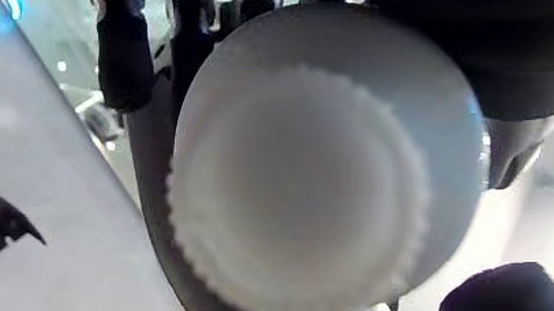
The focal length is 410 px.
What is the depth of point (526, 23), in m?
0.083
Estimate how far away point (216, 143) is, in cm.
10.0
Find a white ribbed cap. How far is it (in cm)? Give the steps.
Pixel: (300, 190)
Endpoints: (219, 116), (396, 293)
Span in the image = √((396 - 219)² + (293 - 116)²) = 250 px
Real span ≈ 5.8 cm
Depth = focal length · real span / span in the image = 410 · 5.8 / 250 = 9.5 cm
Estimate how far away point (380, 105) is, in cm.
9.1
